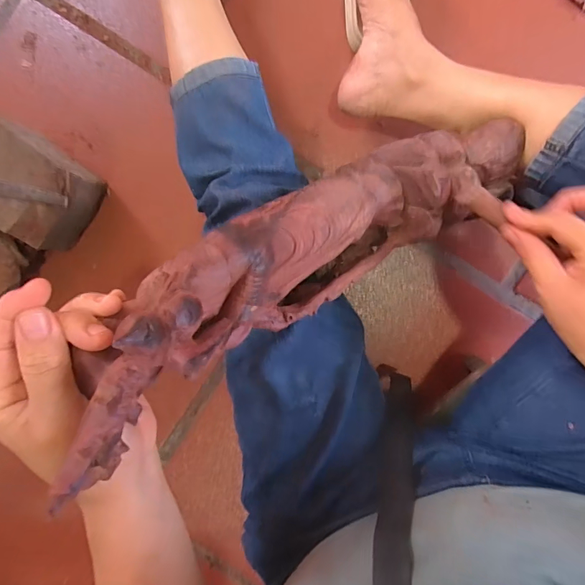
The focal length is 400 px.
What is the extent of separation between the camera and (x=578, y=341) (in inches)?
12.01

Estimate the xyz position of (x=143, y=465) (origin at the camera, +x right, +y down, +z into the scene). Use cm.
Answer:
(-8.6, 9.9, 23.7)

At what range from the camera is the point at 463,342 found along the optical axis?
0.525 meters

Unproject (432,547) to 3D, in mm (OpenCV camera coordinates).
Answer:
(93, 170, 285)

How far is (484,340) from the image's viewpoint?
1.697ft

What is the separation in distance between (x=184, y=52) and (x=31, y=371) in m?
0.375

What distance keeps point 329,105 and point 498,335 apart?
0.360 meters

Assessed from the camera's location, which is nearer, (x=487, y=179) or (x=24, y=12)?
(x=487, y=179)

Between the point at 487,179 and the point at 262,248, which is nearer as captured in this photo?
the point at 262,248

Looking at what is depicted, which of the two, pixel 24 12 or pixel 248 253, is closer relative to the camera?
pixel 248 253

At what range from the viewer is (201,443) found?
1.845 feet

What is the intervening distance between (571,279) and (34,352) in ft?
1.141

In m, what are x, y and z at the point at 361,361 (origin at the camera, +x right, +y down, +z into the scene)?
(0.067, 0.066, 0.400)

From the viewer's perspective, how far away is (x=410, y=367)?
53.3 cm

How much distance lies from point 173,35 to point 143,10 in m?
0.137

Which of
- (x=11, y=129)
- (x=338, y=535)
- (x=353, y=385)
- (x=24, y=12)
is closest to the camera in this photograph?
(x=338, y=535)

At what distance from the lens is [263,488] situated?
36.9cm

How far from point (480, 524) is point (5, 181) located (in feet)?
1.832

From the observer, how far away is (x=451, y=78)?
0.395 meters

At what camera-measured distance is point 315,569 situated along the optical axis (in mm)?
326

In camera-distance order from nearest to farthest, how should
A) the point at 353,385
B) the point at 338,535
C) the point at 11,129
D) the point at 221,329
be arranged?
the point at 221,329
the point at 338,535
the point at 353,385
the point at 11,129

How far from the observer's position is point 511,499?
11.81 inches

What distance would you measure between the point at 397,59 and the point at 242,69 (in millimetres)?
164
